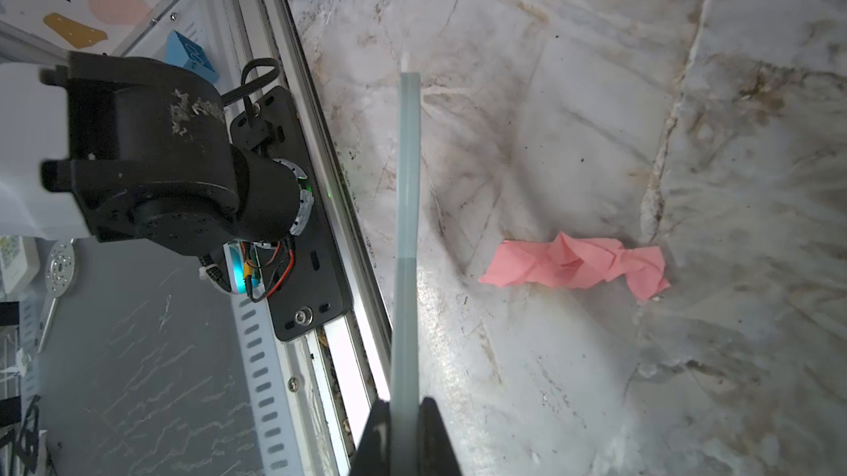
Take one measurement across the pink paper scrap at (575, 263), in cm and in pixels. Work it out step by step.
Actual size ≈ 2.8 cm
Edge pixels: (573, 288), (578, 238)
Apparent size = √((578 − 573)² + (288 − 238)²) = 50 px
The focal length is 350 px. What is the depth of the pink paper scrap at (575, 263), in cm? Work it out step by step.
Depth = focal length × actual size / apparent size = 350 × 2.8 / 50 = 19.6 cm
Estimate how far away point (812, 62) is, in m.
0.175
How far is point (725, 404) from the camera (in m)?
0.172
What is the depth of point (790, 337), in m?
0.166
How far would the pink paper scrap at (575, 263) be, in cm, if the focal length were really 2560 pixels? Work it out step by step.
Depth = focal length × actual size / apparent size = 2560 × 2.8 / 50 = 143.4 cm
